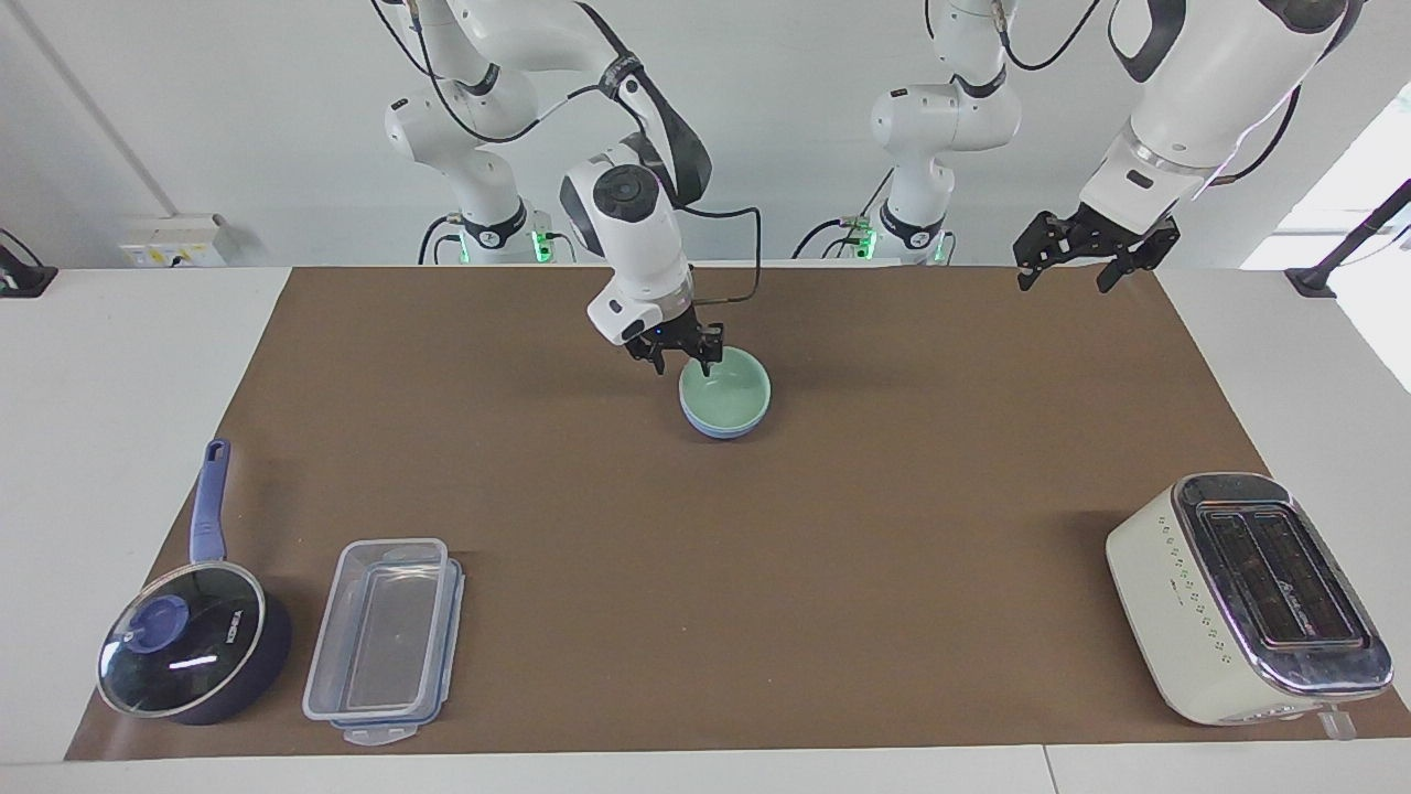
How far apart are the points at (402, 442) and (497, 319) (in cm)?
27.1
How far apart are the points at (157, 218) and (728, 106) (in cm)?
157.1
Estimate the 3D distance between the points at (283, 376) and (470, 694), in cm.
61.3
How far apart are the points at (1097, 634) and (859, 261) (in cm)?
82.3
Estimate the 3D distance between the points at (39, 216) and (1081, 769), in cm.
261.2
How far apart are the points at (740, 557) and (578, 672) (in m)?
0.253
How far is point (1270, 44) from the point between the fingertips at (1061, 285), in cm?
31.7
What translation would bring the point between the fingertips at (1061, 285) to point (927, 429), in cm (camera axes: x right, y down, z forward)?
-5.8, 17.7, 28.4
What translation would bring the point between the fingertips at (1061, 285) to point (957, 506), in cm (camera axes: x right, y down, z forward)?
-4.1, 28.4, 20.7
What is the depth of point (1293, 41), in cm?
46.9
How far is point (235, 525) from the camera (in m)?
0.930
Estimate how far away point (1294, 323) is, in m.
1.211
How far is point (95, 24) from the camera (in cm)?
143.3
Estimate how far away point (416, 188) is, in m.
1.817
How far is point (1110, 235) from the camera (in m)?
0.648
